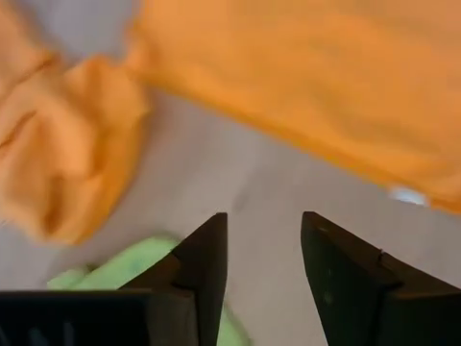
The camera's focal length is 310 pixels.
Query: How far forward must the end effector still travel before its fingertips draw even with the orange towel at <388, 82> in centimeters?
Result: 13.6 cm
Query: How far forward must the end effector still travel before its fingertips draw even with the white tag at <400, 193> in centimeters?
Result: 11.4 cm
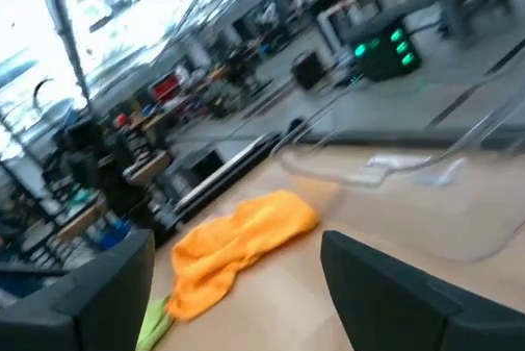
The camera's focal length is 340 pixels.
Query: How far forward must the end effector still travel before its fingertips draw even with the orange towel at <231, 240> in centimeters?
Result: 35.1 cm
Query: How far forward must the end effector still travel before its fingertips draw even with the lime green towel at <157, 322> in centimeters?
Result: 27.3 cm
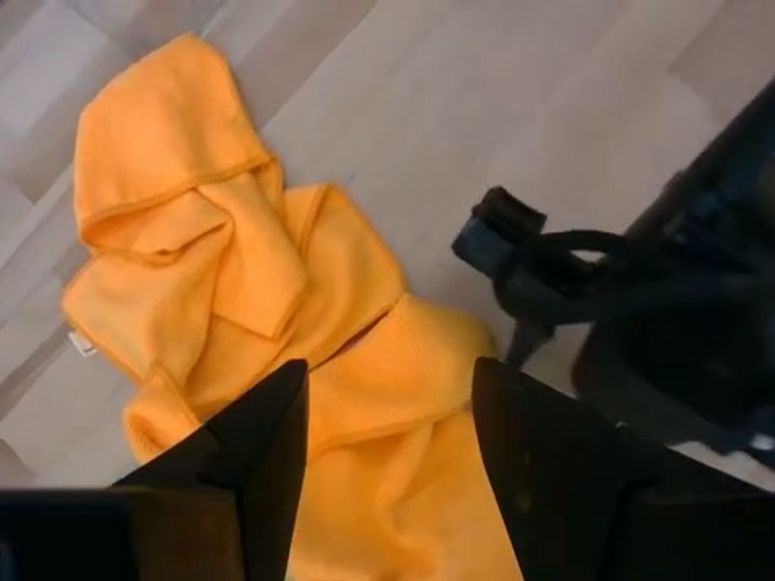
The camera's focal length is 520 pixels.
Query: How far forward must the end effector still travel before its fingertips draw even with the orange towel at <239, 280> in centimeters?
Result: 22.6 cm
Query: How far forward must the end effector still travel before its fingertips draw even with the white tag at <78, 339> in centimeters?
Result: 23.1 cm
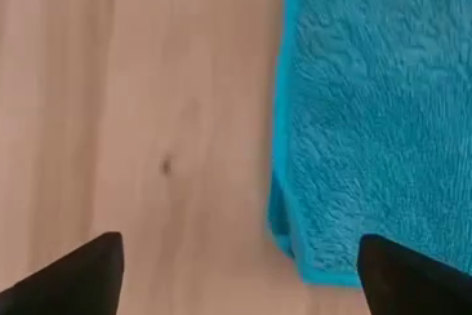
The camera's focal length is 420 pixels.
Query: How far forward must the end effector still travel before its fingertips draw even with the teal towel at <449, 112> in centimeters?
Result: 8.2 cm
